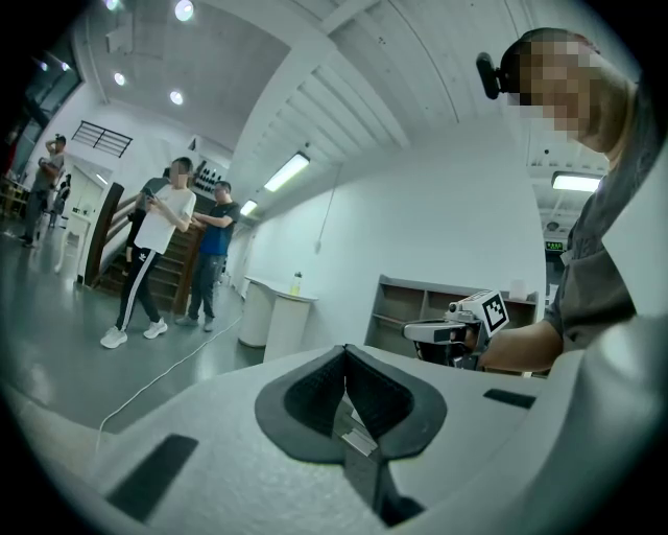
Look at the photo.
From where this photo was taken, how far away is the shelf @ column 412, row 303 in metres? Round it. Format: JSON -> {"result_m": 0.9}
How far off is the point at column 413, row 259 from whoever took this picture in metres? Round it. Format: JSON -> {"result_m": 1.0}
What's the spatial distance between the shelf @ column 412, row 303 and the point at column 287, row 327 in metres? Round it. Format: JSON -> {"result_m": 0.9}
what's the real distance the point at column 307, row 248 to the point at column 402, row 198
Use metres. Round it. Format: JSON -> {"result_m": 1.3}
